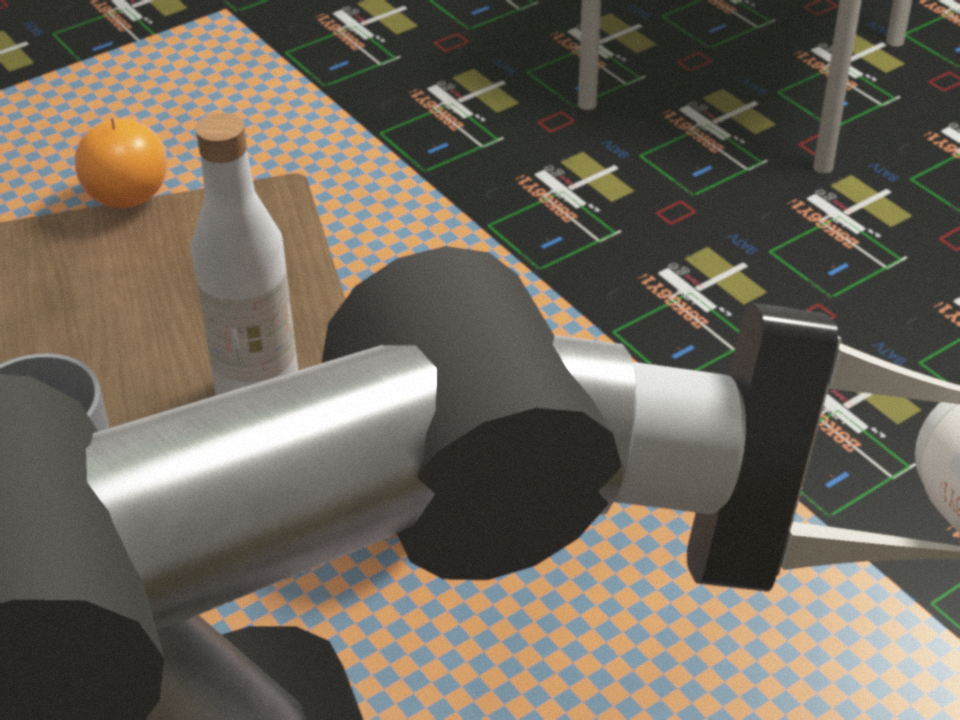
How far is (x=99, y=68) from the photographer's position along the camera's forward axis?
1.483 metres

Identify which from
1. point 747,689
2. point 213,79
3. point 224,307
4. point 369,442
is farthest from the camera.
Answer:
point 213,79

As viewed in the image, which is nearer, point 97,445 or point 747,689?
point 97,445

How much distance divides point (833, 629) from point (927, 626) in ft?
0.192

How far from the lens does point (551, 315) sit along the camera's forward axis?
4.036 feet

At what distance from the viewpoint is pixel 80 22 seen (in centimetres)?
273.5

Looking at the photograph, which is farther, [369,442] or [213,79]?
[213,79]

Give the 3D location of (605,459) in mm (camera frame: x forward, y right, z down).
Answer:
(736, 56, 45)

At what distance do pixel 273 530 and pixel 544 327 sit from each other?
0.600 feet

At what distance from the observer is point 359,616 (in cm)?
102.5

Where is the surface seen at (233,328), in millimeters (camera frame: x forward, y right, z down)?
(1089, -164, -21)

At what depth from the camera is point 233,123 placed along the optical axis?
3.335 feet

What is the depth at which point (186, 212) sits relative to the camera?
1.326 meters

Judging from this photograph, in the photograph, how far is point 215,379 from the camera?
1141mm

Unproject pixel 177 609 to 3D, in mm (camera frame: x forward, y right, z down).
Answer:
(632, -117, 96)

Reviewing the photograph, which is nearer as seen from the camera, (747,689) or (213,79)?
(747,689)

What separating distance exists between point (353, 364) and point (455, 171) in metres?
1.733

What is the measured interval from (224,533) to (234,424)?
4.8 centimetres

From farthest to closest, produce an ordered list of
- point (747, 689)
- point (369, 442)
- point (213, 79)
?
point (213, 79) → point (747, 689) → point (369, 442)

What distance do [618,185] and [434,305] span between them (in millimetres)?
1677

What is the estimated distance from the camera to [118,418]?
1155mm

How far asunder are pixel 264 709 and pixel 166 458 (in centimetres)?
13.5

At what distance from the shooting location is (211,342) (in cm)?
111.2
